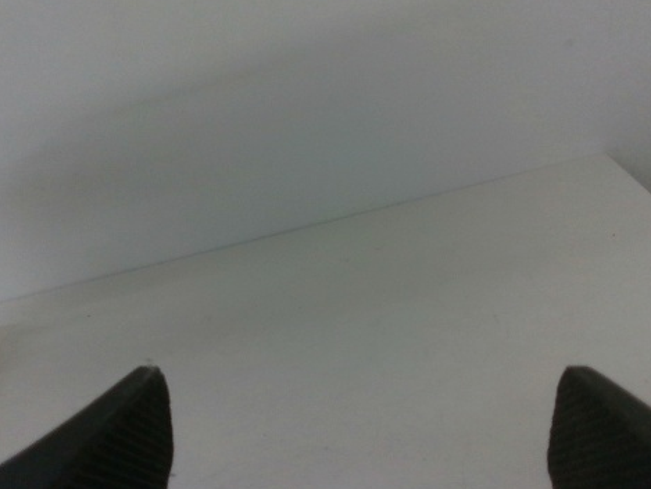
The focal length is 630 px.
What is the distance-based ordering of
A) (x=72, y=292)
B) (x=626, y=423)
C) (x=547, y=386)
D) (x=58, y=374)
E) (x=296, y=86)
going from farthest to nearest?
(x=72, y=292) > (x=296, y=86) > (x=58, y=374) > (x=547, y=386) > (x=626, y=423)

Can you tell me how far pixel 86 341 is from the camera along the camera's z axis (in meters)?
0.570

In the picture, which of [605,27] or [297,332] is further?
[605,27]

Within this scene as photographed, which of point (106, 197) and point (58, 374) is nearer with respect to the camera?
point (58, 374)

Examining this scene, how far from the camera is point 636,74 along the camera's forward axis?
573 mm

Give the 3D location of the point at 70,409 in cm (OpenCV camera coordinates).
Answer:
(-19.5, 12.6, 47.9)

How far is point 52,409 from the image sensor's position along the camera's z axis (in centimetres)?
48.6

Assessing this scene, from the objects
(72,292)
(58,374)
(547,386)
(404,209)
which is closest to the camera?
(547,386)

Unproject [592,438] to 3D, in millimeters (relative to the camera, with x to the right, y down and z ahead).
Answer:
(43, 31, 102)

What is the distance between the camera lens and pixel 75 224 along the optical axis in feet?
2.157

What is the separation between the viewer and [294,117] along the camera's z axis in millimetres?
598

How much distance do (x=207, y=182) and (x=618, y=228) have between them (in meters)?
0.377

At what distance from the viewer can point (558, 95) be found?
0.583 metres

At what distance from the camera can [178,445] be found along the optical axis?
0.402 m

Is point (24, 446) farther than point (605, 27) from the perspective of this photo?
No

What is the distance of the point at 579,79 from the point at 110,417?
57.6cm

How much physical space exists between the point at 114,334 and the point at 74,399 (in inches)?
3.44

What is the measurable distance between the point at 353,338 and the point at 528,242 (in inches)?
6.57

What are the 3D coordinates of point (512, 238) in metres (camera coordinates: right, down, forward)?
(0.153, -0.005, 0.517)

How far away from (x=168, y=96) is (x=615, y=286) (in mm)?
416

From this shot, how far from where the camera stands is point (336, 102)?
0.591 m

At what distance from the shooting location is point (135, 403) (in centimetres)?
10.1
